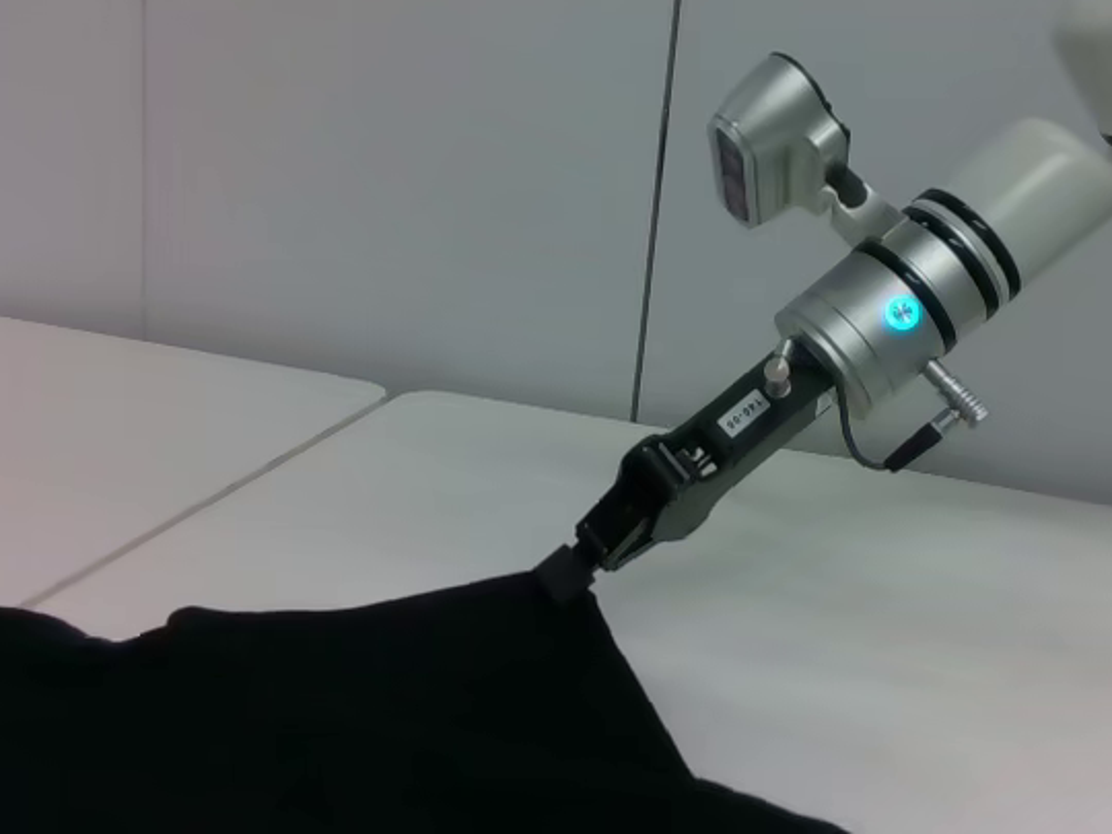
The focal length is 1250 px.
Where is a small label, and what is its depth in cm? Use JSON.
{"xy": [746, 412], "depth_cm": 49.0}
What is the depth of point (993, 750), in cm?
48.0
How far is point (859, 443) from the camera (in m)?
0.833
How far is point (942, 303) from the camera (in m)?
0.494
